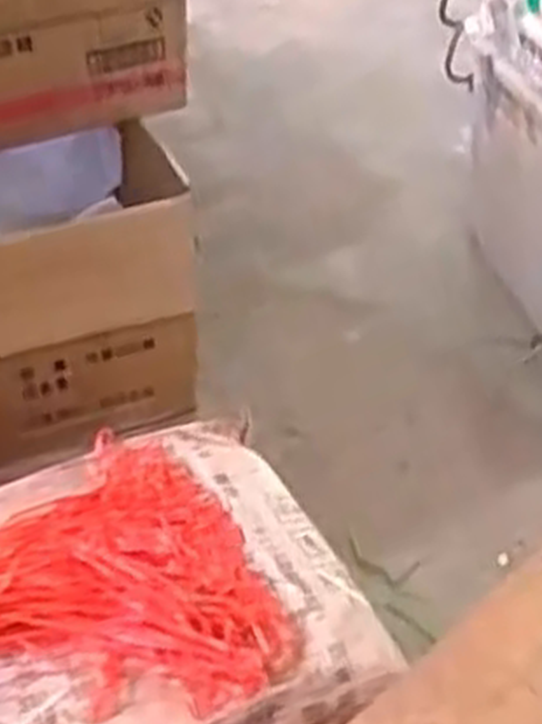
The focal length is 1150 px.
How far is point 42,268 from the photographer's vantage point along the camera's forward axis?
1.250 metres

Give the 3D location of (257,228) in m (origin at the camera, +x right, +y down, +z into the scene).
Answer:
(-0.024, -0.237, 2.046)

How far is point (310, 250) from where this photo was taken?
2.000 metres

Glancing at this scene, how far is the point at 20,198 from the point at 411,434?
0.683m

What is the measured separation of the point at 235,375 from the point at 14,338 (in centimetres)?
44.9

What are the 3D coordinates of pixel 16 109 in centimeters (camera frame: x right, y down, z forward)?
(-30.6, -30.3, 137.4)

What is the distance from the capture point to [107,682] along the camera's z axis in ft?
3.111

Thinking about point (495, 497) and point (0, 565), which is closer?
point (0, 565)

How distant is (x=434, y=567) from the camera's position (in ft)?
4.366

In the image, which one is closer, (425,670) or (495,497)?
(425,670)

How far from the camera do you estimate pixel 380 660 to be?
993 millimetres

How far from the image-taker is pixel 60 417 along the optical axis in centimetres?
146.2

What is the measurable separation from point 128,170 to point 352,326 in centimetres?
43.9

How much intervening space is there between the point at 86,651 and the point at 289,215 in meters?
1.242

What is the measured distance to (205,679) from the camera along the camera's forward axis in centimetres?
93.1

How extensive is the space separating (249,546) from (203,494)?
70 millimetres

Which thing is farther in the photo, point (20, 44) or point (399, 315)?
point (399, 315)

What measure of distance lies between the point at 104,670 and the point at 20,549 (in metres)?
0.139

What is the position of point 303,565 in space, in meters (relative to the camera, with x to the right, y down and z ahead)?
(0.030, 0.190, 1.068)

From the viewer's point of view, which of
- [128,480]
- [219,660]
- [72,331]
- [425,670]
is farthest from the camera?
[72,331]

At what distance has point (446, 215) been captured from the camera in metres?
2.002

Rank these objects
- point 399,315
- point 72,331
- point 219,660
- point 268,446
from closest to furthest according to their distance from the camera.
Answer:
1. point 219,660
2. point 72,331
3. point 268,446
4. point 399,315

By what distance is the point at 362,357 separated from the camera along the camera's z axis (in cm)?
181.8
